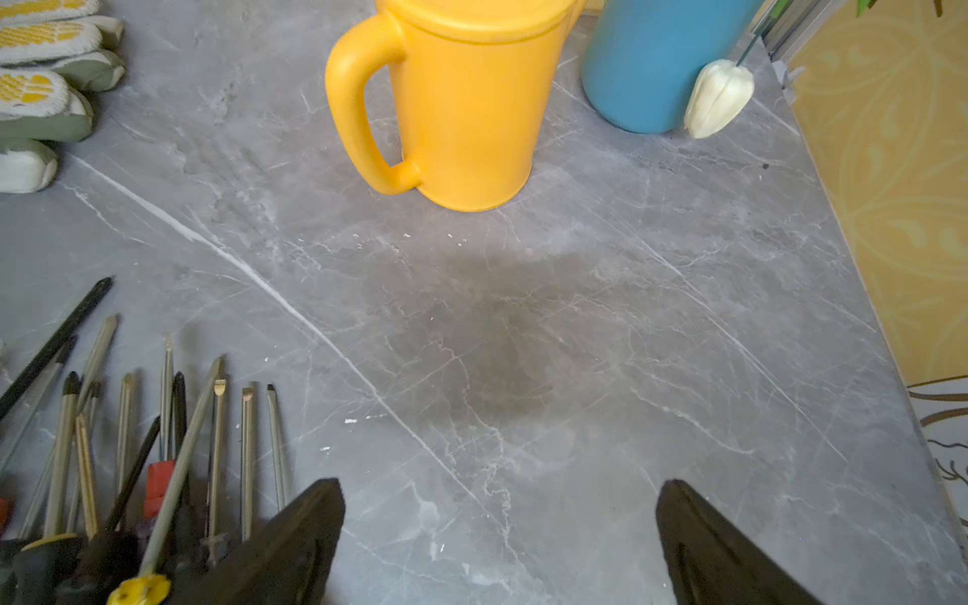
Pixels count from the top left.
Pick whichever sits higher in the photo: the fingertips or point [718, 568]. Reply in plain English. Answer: The fingertips are higher in the photo.
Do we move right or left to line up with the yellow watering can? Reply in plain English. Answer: Relative to the end effector, the yellow watering can falls on the left.
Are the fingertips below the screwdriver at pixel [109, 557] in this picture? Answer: No.
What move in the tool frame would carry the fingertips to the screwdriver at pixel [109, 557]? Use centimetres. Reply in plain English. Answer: In the end effector's own frame, reaching the screwdriver at pixel [109, 557] takes a move of 16.5 cm to the left, 6.8 cm down and 2.1 cm forward.
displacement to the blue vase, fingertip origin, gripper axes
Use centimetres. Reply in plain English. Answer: Reaching the blue vase means the fingers travel 10.7 cm to the right, 13.2 cm up and 20.7 cm forward.
